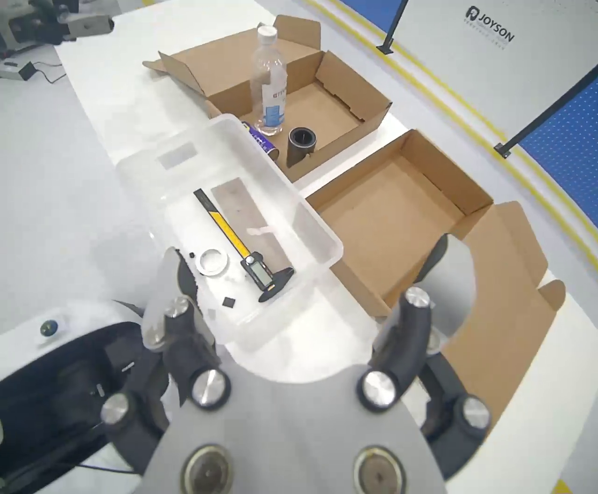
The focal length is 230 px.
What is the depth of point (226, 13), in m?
0.640
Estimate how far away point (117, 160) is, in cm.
41.2
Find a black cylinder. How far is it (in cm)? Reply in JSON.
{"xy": [302, 138], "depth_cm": 41.4}
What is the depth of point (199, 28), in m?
0.596
